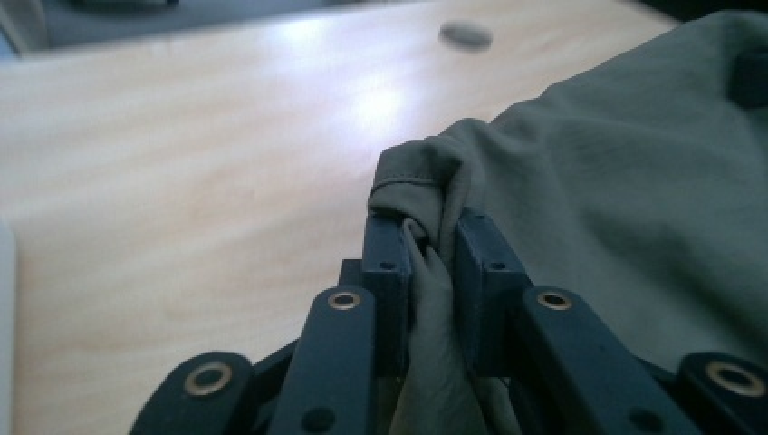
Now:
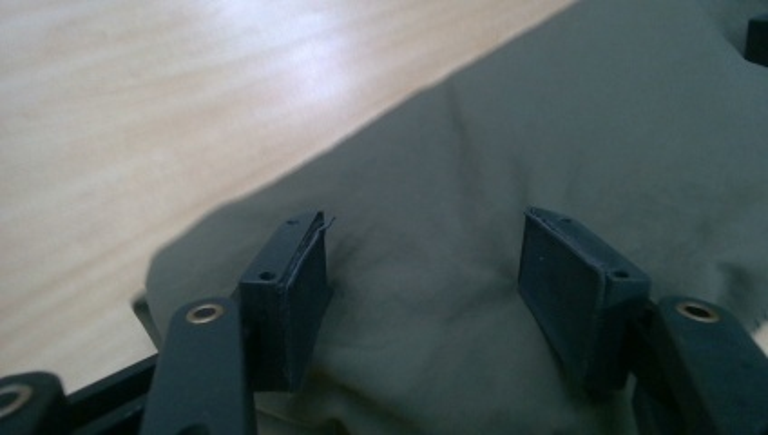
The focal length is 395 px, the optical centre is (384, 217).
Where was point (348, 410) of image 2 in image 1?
out of view
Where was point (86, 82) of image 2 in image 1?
[233, 265]
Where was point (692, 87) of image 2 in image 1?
out of view
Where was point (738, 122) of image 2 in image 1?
out of view
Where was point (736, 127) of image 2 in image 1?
out of view
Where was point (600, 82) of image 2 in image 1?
out of view
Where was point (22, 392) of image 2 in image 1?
on the gripper
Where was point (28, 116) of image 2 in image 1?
[171, 311]
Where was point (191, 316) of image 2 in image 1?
on the gripper
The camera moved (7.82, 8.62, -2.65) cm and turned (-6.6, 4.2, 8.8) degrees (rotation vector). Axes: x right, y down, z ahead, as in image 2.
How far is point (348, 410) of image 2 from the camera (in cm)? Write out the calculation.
Same point in image 1: out of view, so can't triangulate
Estimated depth ≈ 10.6 cm
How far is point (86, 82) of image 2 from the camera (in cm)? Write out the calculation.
Same point in image 1: (233, 265)
Lens distortion: small
With the camera's turn undone = (233, 265) rotated by (6.6, -4.2, -8.8) degrees = (207, 245)
Disparity in y = 245 - 82 = 163 px
Pixels from centre = 245 - 217 = 28 px
Depth = (focal length · move down - pixels from centre · move ahead) / disparity = (395 · 8.62 - 28 · (-2.65)) / 163 = (3404.9 - (-74.2)) / 163 = 3479.1 / 163 = 21.3 cm
